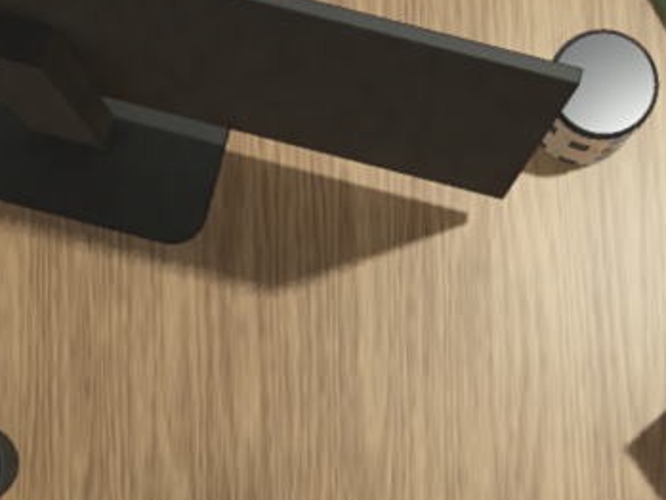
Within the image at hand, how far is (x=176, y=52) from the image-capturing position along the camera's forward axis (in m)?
0.98

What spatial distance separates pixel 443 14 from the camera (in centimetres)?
127.3

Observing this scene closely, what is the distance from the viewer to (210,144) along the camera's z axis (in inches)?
49.36

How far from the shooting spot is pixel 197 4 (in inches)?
33.39

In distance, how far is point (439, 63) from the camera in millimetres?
838

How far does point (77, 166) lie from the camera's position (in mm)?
1252
